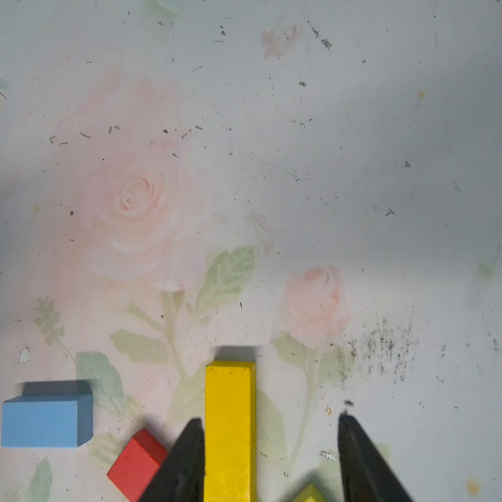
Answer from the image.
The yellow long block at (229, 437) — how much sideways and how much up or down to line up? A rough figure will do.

0.02 m left and 0.10 m down in the gripper frame.

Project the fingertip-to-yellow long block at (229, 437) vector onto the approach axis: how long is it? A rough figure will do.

Close to 0.07 m.

